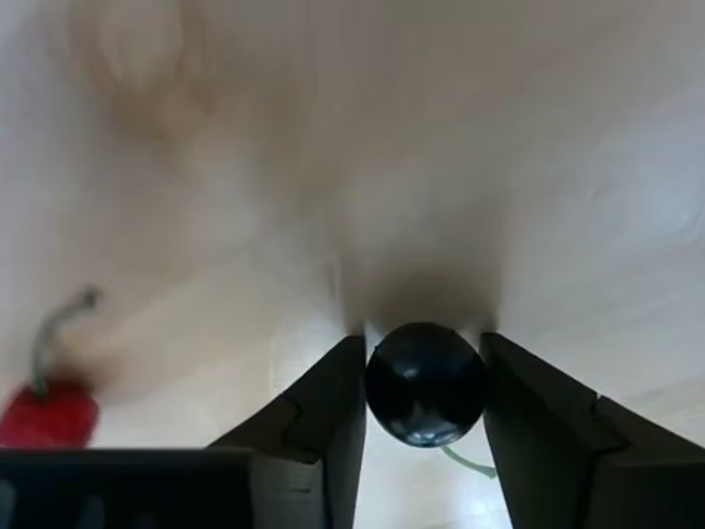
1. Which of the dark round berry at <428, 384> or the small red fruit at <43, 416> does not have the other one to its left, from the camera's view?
the small red fruit
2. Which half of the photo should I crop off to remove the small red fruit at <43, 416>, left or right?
left
